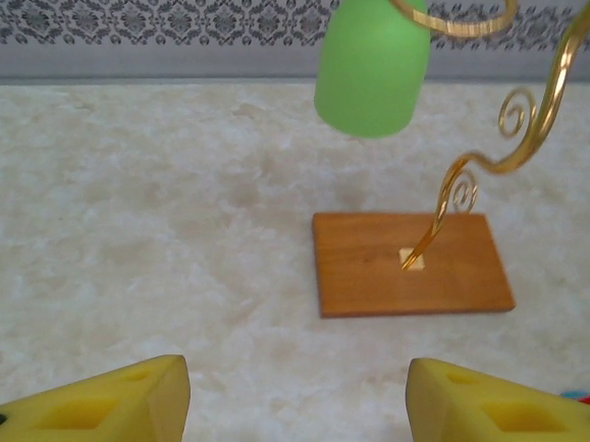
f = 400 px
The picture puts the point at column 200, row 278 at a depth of 42.9 cm.
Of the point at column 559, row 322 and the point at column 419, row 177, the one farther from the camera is the point at column 419, row 177.
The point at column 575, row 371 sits 41.6 cm from the camera.
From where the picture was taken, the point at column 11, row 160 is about 48.5 cm away.
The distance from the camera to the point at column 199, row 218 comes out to 46.8 cm.
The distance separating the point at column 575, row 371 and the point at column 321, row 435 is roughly 28.1 cm.
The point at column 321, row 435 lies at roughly 36.1 cm from the camera.
